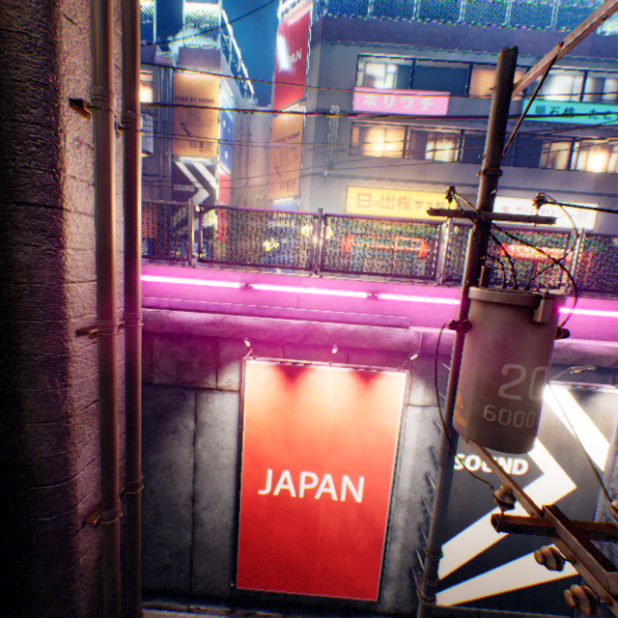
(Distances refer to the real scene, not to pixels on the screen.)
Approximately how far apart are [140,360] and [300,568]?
4.70 metres

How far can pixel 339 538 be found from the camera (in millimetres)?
5492

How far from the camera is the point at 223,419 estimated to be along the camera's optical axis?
234 inches

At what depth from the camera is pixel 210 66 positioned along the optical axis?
17500 mm

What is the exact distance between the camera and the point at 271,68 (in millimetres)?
37219

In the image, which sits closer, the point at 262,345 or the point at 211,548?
the point at 262,345

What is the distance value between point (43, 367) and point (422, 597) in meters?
6.17

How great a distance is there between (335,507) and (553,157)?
19497 millimetres

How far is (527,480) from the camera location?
5250 mm

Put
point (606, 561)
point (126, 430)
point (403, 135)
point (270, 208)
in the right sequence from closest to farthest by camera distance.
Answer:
point (606, 561)
point (126, 430)
point (403, 135)
point (270, 208)

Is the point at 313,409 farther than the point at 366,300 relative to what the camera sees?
No

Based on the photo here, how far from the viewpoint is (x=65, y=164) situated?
3326mm

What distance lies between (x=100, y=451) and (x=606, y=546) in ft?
30.0

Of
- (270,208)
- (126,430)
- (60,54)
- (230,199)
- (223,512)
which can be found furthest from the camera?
(230,199)

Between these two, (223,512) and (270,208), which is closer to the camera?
(223,512)

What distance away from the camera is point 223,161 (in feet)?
62.4

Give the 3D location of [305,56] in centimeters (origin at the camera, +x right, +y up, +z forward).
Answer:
(-17, 1245, 1523)

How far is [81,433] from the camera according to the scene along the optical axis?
12.7 feet

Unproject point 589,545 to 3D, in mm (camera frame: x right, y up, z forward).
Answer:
(1995, -1679, 2197)

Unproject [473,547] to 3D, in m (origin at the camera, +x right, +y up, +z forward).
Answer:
(2.90, -4.20, 5.45)

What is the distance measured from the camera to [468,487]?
208 inches

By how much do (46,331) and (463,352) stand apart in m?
4.62

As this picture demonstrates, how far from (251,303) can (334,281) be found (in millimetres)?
1646
